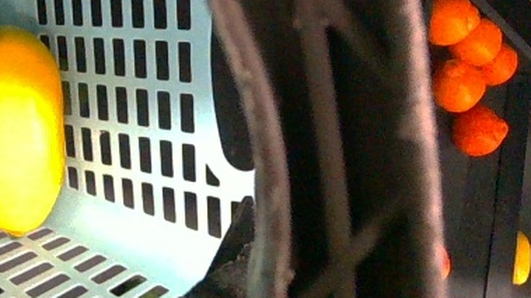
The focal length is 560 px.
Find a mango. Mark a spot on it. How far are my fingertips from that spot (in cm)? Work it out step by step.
Where the fingertips would meet: pixel (278, 217), depth: about 10.2 cm
Mango: pixel (13, 133), depth: about 29.0 cm
Ahead = object depth - fingertip depth = 29.0 - 10.2 = 18.8 cm
Right of the fingertips: about -12.1 cm
Down from the fingertips: about -0.4 cm
Distance = sqrt(ahead^2 + right^2 + down^2) = sqrt(18.8^2 + (-12.1)^2 + (-0.4)^2) = 22.4 cm
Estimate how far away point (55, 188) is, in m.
0.314
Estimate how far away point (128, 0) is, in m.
0.296
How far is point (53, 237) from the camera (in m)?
0.331
